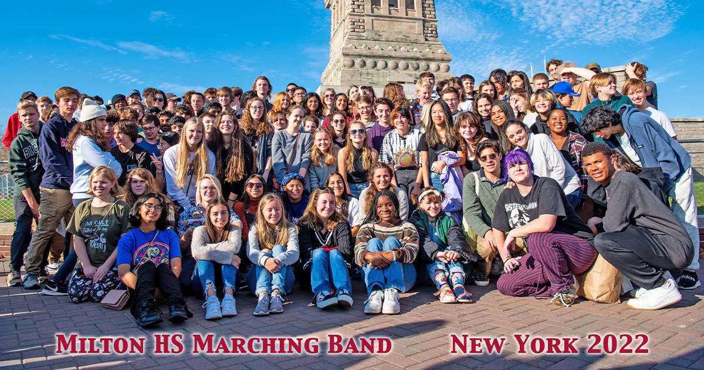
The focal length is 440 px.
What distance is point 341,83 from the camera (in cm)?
2139

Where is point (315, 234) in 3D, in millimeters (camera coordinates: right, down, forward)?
(-390, 529, 4805)

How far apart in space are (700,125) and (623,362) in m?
20.5

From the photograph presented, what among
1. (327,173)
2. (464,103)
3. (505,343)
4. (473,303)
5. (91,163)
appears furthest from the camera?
(464,103)

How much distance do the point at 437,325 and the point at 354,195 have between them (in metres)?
2.60

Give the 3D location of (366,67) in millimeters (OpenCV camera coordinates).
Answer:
(706, -5780, 21844)

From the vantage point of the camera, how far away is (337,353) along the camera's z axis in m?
2.92

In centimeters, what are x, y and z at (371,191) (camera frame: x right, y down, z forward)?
(23, 7, 516)

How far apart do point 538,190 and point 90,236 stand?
4.50 meters

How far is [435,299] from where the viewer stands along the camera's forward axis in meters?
4.30

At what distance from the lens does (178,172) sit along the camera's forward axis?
5.27m

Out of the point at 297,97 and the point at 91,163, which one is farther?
the point at 297,97

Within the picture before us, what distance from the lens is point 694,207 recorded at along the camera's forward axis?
182 inches

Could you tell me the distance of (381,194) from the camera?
4723 mm

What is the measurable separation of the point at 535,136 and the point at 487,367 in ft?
10.1

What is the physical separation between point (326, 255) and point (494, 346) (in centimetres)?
188

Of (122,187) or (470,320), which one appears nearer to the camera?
(470,320)

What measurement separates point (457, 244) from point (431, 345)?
1.78 m

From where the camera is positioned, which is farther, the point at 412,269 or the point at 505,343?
the point at 412,269

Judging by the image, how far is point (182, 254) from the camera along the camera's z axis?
15.4ft

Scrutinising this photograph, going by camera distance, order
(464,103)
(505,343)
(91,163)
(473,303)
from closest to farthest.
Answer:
(505,343) → (473,303) → (91,163) → (464,103)

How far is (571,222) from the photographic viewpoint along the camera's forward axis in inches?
167

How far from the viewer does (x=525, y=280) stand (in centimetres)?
421
